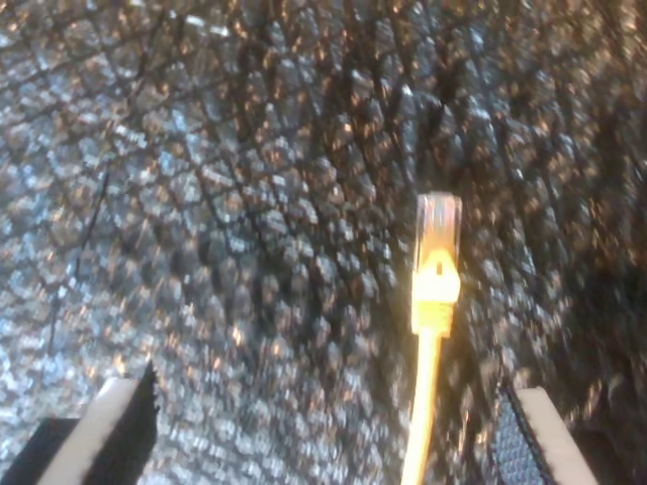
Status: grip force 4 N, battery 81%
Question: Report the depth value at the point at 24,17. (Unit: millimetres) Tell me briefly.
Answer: Looks like 156 millimetres.

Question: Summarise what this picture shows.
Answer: A yellow cable with a clear plastic connector is seen against a dark, shiny textured surface, with two gripper fingers at the bottom edge.

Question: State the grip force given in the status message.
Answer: 4 N

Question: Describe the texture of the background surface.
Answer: It is dark and shiny, with a bumpy, criss-crossed texture.

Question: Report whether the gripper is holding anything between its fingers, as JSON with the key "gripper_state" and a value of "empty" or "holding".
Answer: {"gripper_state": "empty"}

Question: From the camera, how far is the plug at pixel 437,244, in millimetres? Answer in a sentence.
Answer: The plug at pixel 437,244 sits about 168 millimetres away.

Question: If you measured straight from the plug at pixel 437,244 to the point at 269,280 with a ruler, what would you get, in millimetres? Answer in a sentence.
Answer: My estimate is 49 millimetres.

